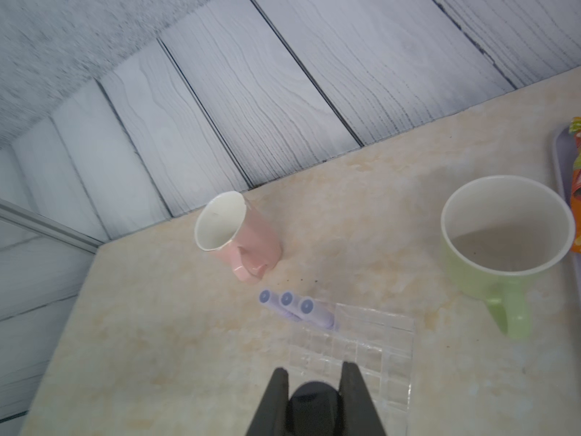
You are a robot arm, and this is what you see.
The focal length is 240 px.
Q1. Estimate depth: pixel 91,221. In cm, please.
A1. That's 63.0 cm.

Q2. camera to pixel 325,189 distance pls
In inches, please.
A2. Around 16.0 in.

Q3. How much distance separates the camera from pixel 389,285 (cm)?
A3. Estimated at 28.6 cm.

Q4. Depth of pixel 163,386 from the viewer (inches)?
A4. Pixel 163,386 sits about 14.6 in away.

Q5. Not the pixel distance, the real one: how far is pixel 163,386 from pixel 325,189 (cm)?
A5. roughly 37.7 cm

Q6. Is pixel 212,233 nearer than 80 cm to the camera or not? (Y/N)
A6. Y.

